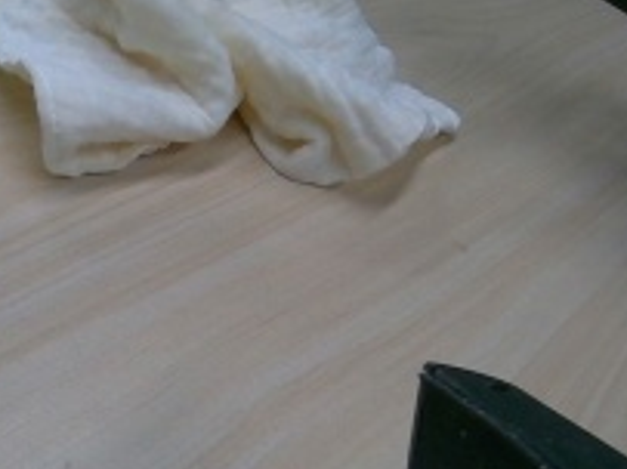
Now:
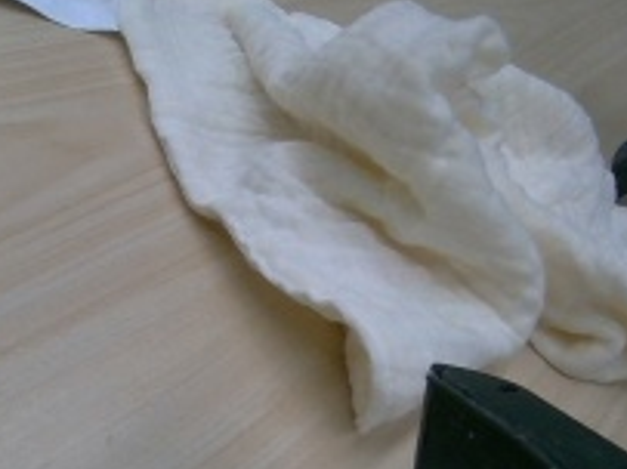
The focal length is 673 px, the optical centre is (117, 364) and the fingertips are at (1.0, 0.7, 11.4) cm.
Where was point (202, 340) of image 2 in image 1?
[163, 362]
